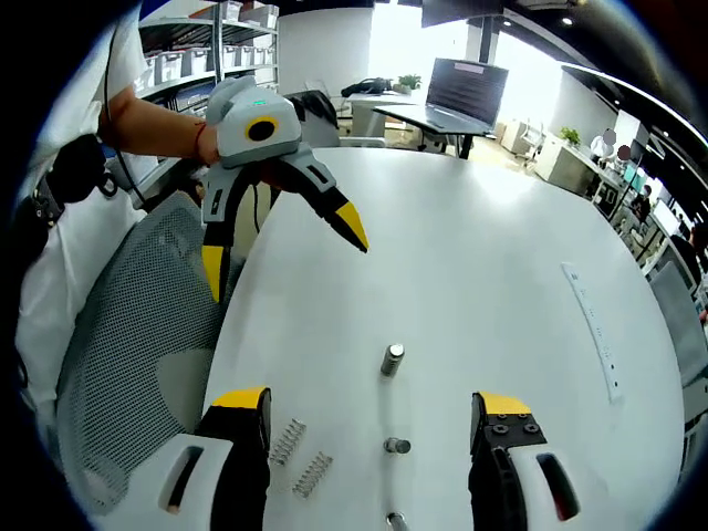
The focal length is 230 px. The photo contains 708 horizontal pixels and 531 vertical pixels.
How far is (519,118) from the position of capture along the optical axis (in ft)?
9.111

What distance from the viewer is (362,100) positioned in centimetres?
150.7

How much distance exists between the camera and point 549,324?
0.268 metres

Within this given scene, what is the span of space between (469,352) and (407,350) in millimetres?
75

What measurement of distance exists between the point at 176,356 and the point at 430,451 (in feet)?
0.989

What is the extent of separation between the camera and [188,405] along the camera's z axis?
193mm

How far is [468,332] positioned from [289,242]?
28.3 centimetres

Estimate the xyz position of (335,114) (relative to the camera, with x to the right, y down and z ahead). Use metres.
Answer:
(-0.166, -0.928, 1.050)

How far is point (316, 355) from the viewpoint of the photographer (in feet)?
0.782

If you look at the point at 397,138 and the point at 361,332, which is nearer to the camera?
the point at 361,332

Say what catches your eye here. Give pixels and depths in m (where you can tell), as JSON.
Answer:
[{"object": "office chair", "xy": [133, 332]}, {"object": "bare pin", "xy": [396, 446], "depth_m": 0.138}]

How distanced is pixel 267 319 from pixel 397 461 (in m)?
0.213

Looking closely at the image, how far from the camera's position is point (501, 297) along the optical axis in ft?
0.971

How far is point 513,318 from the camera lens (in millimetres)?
275

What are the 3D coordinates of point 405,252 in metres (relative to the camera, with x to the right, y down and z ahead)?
(0.058, -0.043, 0.339)

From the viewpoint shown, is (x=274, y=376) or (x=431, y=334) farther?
(x=431, y=334)

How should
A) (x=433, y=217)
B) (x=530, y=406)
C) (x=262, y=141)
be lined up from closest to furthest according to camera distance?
(x=262, y=141) < (x=530, y=406) < (x=433, y=217)

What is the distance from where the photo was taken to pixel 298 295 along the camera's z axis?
284 mm
